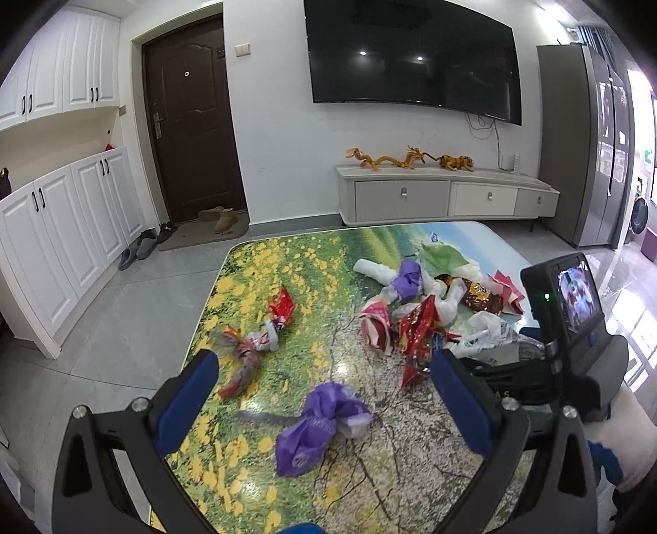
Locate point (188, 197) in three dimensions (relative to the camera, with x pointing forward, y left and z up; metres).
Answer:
(1.990, 1.255, 0.728)

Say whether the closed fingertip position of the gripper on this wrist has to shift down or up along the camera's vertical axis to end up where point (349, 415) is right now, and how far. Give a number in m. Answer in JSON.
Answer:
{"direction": "down", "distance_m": 0.075}

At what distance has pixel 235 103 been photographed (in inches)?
45.61

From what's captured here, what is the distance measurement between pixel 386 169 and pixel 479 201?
0.661 metres

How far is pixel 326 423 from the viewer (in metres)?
0.164

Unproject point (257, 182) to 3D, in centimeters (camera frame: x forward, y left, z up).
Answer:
(146.1, 42.3, 58.5)

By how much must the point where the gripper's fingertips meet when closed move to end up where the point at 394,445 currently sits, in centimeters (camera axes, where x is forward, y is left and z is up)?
(4.3, -5.9, -10.9)

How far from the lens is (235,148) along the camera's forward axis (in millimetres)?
1807

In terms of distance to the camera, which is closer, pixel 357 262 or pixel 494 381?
pixel 494 381

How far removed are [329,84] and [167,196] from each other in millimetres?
1759

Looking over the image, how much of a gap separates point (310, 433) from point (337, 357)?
109 millimetres

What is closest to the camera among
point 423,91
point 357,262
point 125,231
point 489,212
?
point 357,262

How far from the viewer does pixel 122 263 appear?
1.469 m

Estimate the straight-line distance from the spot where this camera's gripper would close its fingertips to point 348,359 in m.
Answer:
0.143

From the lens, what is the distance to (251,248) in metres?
0.489

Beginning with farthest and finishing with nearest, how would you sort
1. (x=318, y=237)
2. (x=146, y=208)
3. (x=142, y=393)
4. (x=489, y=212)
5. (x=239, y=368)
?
(x=146, y=208) > (x=489, y=212) > (x=142, y=393) > (x=318, y=237) > (x=239, y=368)

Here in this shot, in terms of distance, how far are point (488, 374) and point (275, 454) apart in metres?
0.186

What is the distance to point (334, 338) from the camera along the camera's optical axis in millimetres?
286

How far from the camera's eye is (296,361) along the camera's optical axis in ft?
0.862

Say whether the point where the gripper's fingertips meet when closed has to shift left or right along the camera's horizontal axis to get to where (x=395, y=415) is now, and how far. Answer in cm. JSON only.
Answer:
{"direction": "right", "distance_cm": 6.4}

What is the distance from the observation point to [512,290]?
10.86 inches

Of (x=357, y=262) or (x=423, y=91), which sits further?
(x=423, y=91)

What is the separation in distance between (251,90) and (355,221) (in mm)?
1005

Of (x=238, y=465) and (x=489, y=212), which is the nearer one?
(x=238, y=465)

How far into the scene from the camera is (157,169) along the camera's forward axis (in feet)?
5.789

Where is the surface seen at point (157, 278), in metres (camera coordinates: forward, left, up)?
(1.336, 1.058, -0.013)

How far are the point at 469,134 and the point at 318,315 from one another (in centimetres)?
177.6
